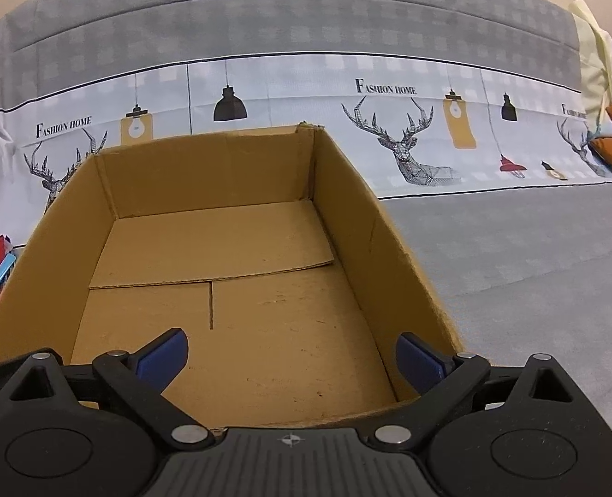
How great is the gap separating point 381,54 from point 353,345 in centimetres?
58.7

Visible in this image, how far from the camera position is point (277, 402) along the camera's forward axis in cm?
24.0

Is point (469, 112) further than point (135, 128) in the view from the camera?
Yes

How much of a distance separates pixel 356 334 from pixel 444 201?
340 millimetres

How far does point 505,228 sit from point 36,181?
82.8 cm

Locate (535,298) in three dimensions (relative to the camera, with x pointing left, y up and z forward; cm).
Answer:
(-28.7, -6.1, 35.7)

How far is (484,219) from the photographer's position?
0.494 meters

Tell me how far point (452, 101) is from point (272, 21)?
15.88 inches

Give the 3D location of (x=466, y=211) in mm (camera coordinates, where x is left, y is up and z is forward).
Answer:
(-259, 60, 512)

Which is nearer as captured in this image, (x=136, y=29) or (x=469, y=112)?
(x=136, y=29)

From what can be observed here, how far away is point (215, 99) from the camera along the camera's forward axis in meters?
0.560

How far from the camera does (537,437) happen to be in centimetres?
4.7

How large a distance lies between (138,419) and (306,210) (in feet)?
1.273

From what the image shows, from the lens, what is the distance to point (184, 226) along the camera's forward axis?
1.357ft

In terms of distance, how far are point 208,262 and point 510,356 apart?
336 millimetres

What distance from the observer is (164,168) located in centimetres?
39.4

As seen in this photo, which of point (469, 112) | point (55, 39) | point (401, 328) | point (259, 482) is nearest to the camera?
point (259, 482)

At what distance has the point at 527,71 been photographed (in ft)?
2.198

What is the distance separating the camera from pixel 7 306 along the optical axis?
17.5cm

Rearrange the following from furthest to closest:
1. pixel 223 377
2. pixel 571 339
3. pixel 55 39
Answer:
pixel 55 39
pixel 571 339
pixel 223 377

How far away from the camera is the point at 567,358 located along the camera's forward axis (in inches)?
11.08

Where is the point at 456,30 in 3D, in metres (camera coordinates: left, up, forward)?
(-0.343, 0.489, 0.606)

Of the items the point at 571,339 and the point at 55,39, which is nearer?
the point at 571,339
